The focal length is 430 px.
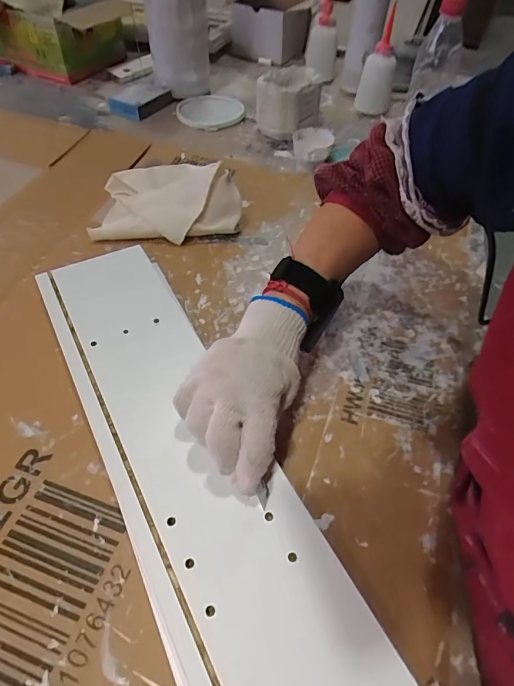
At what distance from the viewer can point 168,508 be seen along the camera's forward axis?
0.317 meters

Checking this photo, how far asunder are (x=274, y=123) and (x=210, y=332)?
0.454 m

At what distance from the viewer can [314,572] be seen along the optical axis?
0.962 ft

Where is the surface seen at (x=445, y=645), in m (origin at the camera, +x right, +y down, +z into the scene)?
(0.128, 0.206, 0.290)

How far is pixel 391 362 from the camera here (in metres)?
0.439

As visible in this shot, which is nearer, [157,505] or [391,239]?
[157,505]

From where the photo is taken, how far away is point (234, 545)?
30.4cm

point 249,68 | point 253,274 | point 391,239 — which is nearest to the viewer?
point 391,239

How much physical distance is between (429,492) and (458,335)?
0.185m

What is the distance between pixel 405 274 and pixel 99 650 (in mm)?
474

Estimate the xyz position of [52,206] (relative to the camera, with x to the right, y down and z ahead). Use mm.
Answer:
(-286, -190, 596)

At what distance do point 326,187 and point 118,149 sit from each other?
44.2 centimetres

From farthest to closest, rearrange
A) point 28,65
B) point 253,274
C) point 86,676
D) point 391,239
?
point 28,65 > point 253,274 > point 391,239 > point 86,676

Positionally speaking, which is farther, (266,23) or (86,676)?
(266,23)

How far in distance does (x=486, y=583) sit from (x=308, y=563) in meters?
0.116

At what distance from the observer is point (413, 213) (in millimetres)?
340

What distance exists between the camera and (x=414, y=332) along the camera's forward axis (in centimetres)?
46.5

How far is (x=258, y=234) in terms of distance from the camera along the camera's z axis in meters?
0.561

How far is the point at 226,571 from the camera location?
0.293m

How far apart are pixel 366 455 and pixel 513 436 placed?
7.29 inches

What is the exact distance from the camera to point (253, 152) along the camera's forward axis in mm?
713

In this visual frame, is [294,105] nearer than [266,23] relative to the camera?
Yes

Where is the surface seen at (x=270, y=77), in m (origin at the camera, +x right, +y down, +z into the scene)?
(0.023, -0.442, 0.711)
